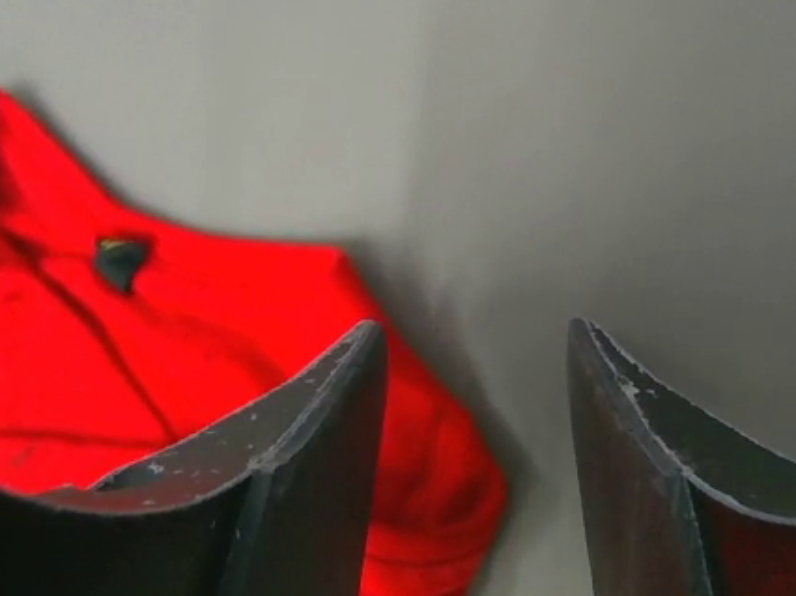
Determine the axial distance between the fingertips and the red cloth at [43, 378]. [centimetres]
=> 2.6 cm.
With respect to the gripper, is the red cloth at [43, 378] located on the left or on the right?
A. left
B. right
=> A
